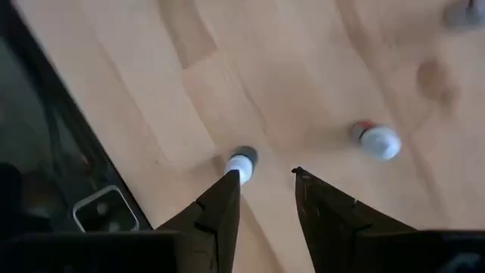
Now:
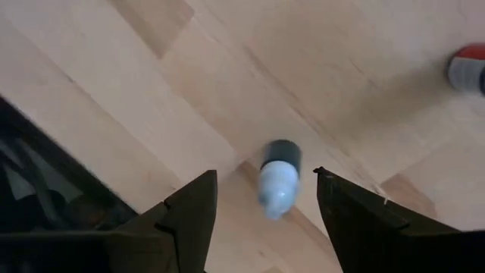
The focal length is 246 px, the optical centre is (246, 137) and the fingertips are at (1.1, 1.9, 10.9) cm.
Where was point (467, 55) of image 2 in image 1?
[360, 125]
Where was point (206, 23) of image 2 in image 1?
[222, 60]
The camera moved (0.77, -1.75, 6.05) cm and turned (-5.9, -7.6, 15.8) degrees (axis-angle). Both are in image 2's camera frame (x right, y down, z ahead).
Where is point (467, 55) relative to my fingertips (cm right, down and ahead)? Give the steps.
In image 1: (360, 125)
Lens distortion: small
Corrected for the turn = (360, 125) rotated by (5.9, 7.6, -15.8) degrees = (392, 59)
Parallax in x = 392 - 467 = -75 px
Pixels from centre = 392 - 246 = 146 px
Depth = (focal length * move right - pixels from centre * move ahead) / parallax = (246 * 0.77 - 146 * 6.05) / (-75) = (189.42 - 883.3) / (-75) = -693.88 / (-75) = 9.3 cm
Right of the camera = (x - centre x) * depth / focal length = (467 - 246) * 9.3 / 246 = 8.4 cm
Down from the camera = (y - centre y) * depth / focal length = (55 - 137) * 9.3 / 246 = -3.1 cm
From the fingertips = (right, down, depth) - fingertips = (8.4, -3.1, 9.3) - (1.1, 1.9, 10.9) = (7.3, -5.0, -1.6) cm
Between the fingers? no
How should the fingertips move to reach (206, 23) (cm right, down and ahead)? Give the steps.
In image 1: (222, 60)
Lens distortion: small
Corrected for the turn = (222, 60) rotated by (5.9, 7.6, -15.8) degrees = (230, 38)
Parallax in x = 230 - 206 = 24 px
Pixels from centre = 230 - 246 = -16 px
Depth = (focal length * move right - pixels from centre * move ahead) / parallax = (246 * 0.77 - (-16) * 6.05) / 24 = (189.42 - (-96.8)) / 24 = 286.22 / 24 = 11.9 cm
Right of the camera = (x - centre x) * depth / focal length = (206 - 246) * 11.9 / 246 = -1.9 cm
Down from the camera = (y - centre y) * depth / focal length = (23 - 137) * 11.9 / 246 = -5.5 cm
From the fingertips = (right, down, depth) - fingertips = (-1.9, -5.5, 11.9) - (1.1, 1.9, 10.9) = (-3.0, -7.4, 1.0) cm
Between the fingers? no
